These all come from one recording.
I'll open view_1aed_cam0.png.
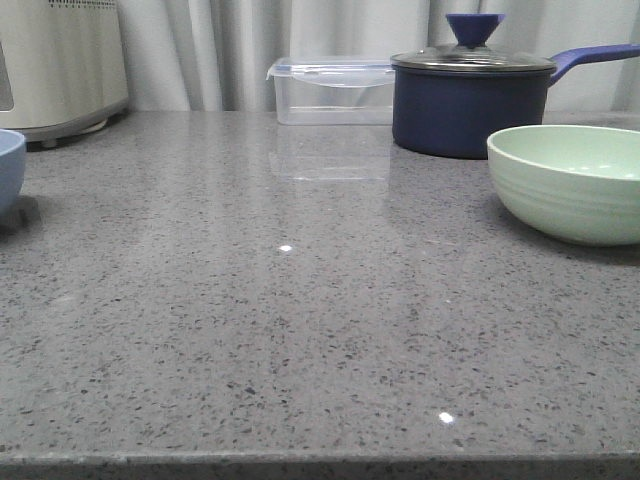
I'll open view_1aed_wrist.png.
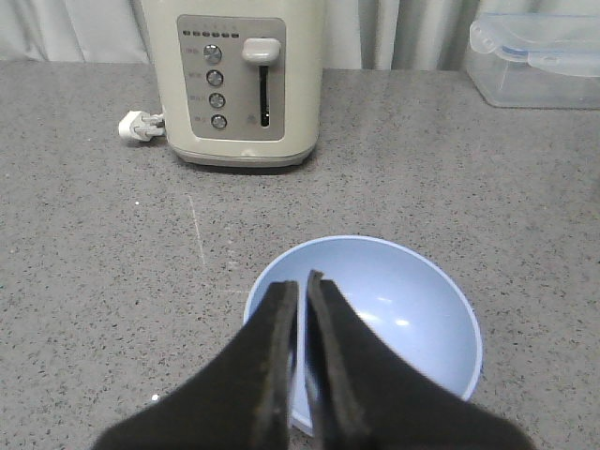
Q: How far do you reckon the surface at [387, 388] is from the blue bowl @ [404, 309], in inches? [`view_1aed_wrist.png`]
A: About 10.1 in.
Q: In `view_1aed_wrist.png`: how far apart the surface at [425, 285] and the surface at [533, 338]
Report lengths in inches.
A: About 3.7 in.
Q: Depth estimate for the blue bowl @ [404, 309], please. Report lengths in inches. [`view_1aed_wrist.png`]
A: About 12.3 in.
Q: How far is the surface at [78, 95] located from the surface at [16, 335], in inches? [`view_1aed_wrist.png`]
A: About 13.6 in.
